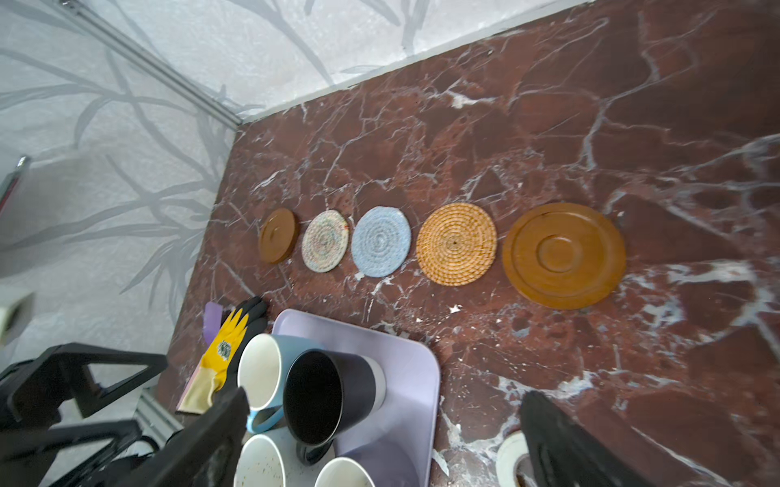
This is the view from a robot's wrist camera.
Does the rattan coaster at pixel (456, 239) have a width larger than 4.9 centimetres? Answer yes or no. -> yes
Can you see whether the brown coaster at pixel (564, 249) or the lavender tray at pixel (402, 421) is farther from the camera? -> the lavender tray
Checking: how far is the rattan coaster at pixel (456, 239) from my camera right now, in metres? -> 0.362 metres
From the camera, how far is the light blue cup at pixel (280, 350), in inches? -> 13.1 inches
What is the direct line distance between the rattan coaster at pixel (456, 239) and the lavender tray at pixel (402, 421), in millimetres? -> 223 millimetres
